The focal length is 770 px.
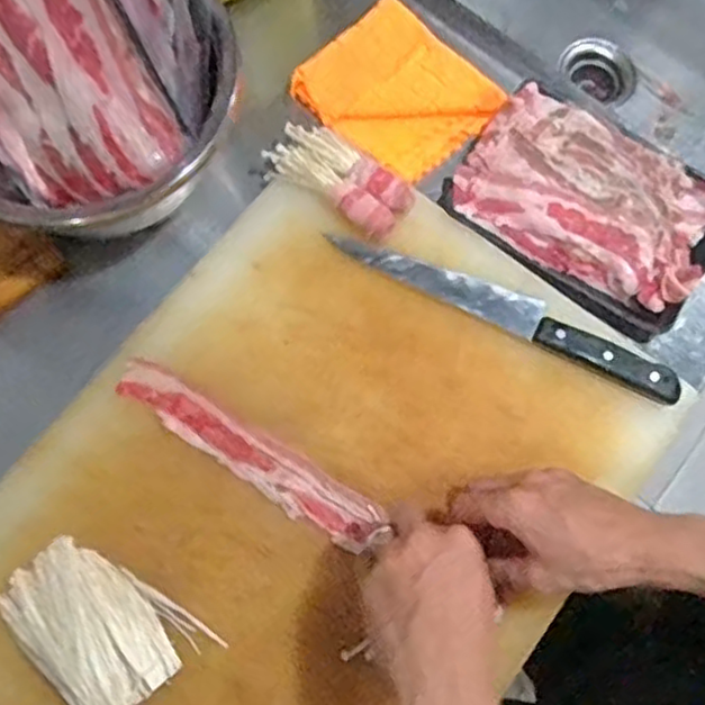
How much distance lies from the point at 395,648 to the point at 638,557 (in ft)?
0.531

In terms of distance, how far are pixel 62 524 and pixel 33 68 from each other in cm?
33.7

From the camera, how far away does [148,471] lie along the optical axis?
0.587 m

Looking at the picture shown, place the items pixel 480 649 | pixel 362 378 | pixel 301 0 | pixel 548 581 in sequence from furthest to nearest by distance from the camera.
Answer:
pixel 301 0 > pixel 362 378 > pixel 548 581 > pixel 480 649

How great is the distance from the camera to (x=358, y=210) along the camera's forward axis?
2.096ft

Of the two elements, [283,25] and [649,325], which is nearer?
[649,325]

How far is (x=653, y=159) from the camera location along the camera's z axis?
0.670m

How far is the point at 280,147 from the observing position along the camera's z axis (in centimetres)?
65.7

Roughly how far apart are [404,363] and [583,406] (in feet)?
0.484

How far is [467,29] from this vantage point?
0.804m

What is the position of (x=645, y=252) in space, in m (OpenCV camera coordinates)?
(0.244, -0.083, 0.637)

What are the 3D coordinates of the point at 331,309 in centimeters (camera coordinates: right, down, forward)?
(-1.7, -3.5, 63.2)

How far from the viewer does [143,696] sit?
519mm

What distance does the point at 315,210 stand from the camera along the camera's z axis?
2.137 feet

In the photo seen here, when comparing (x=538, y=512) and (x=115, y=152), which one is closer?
(x=538, y=512)

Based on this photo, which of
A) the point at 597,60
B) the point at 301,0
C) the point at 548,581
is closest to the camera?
the point at 548,581

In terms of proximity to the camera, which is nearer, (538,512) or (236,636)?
(538,512)

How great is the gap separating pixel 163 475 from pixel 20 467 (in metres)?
0.105

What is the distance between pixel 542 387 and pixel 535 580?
0.561 ft

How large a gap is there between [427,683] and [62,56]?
49.8 centimetres

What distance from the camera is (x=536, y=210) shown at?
2.149 feet

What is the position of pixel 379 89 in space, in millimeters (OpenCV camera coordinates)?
(24, -236, 698)

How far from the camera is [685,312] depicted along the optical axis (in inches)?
25.79
